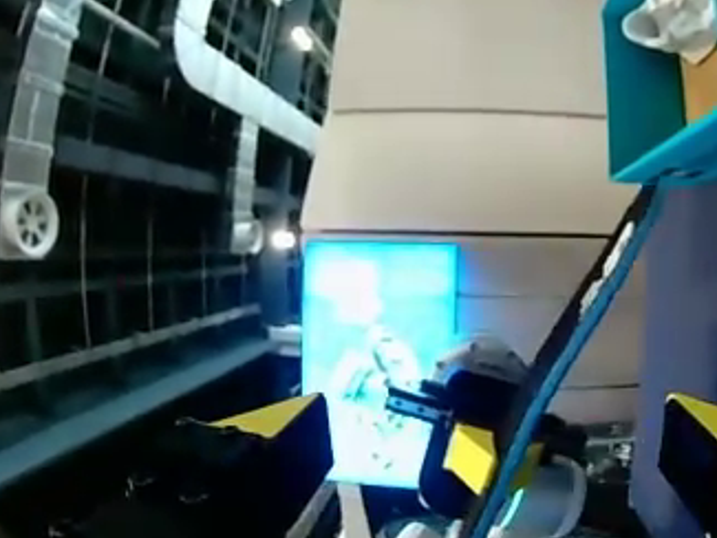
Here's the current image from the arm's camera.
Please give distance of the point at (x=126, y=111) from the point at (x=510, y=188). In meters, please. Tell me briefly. From the point at (x=126, y=111) to the point at (x=510, y=188) it is 3.85 metres.
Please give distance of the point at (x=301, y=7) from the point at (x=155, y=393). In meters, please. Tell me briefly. From the point at (x=301, y=7) to the point at (x=155, y=393) it is 4.95 metres.
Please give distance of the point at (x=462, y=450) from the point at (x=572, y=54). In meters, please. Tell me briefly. From the point at (x=462, y=450) to the point at (x=572, y=54) it is 2.32 metres.
